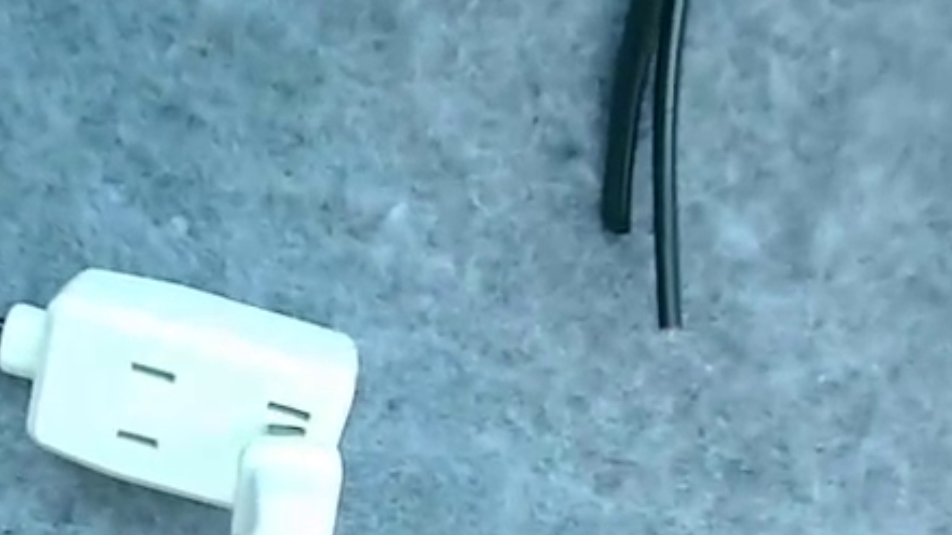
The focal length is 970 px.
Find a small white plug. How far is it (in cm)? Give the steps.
Pixel: (156, 376)
Opposite edges: (0, 340), (339, 434)
Apparent span = √((339 - 0)² + (434 - 340)²) = 352 px
True span ≈ 5.8 cm
Depth = focal length × true span / apparent span = 970 × 5.8 / 352 = 16.0 cm
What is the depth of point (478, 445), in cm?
17.3
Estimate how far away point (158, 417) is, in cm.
15.5
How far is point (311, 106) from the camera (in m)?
0.152
